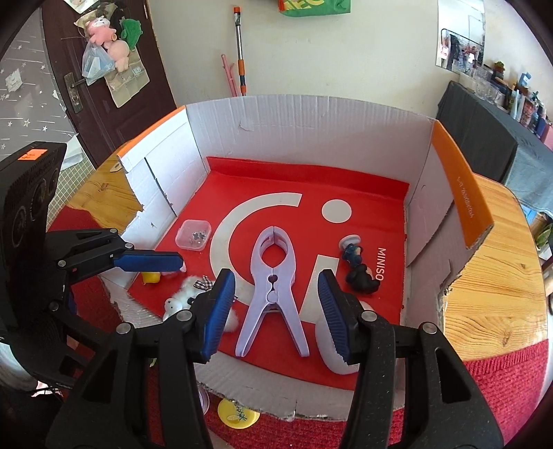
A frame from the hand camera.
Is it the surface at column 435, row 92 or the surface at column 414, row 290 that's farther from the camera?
the surface at column 435, row 92
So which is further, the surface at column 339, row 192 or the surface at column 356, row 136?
the surface at column 339, row 192
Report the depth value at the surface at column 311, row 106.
17.7 cm
